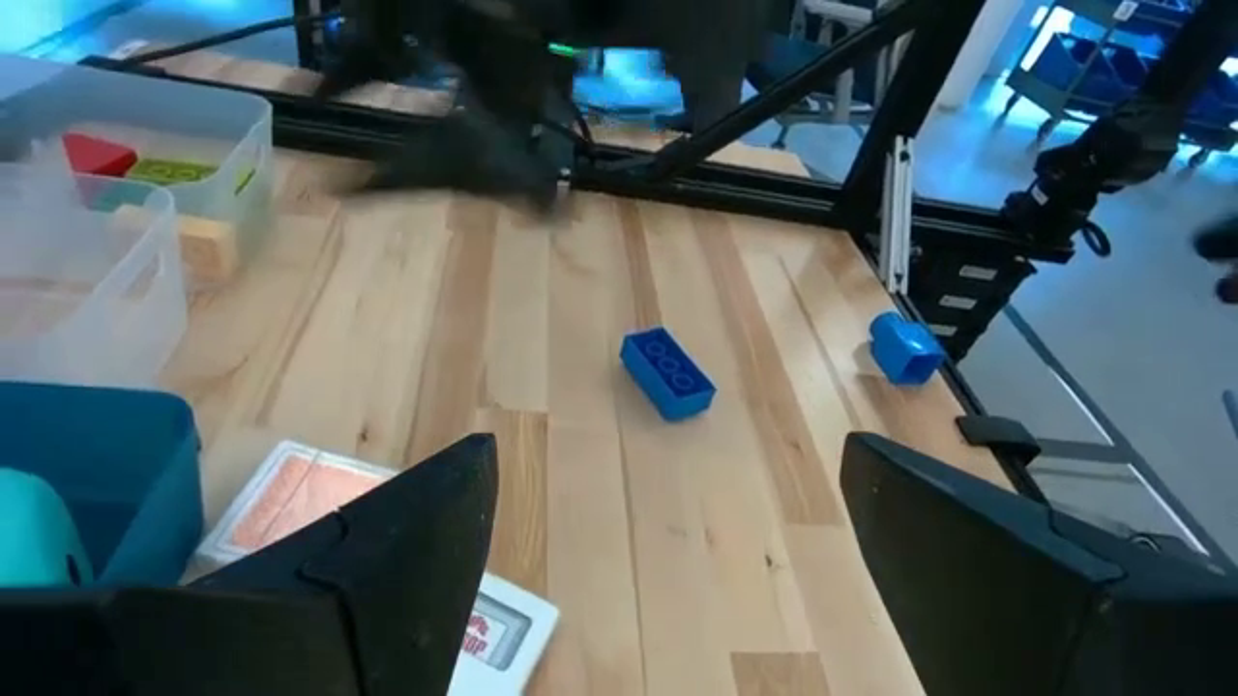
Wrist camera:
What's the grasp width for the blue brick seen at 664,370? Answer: approximately 3.7 centimeters
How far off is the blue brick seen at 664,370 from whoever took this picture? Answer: approximately 40.6 centimeters
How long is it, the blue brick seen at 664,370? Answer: approximately 6.9 centimeters
